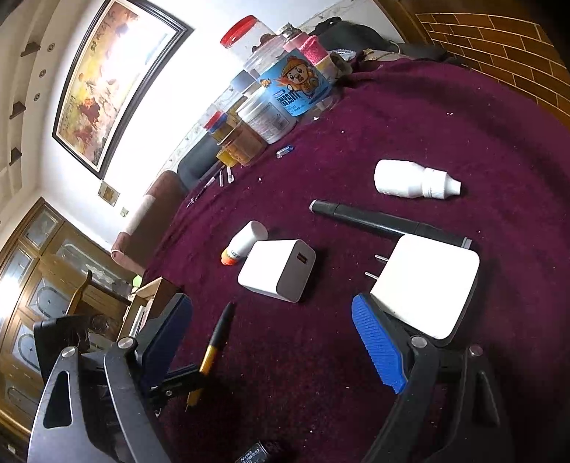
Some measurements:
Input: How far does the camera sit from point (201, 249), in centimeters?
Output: It's about 39.1 centimeters away.
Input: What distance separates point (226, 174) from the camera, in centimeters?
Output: The camera is 58.0 centimeters from point (226, 174).
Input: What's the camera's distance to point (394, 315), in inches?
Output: Depth: 3.7 inches.
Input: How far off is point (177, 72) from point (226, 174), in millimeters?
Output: I'd say 1442 millimeters.
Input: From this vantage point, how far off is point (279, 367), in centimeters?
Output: Around 14.3 centimeters.
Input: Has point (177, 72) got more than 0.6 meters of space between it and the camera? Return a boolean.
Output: True
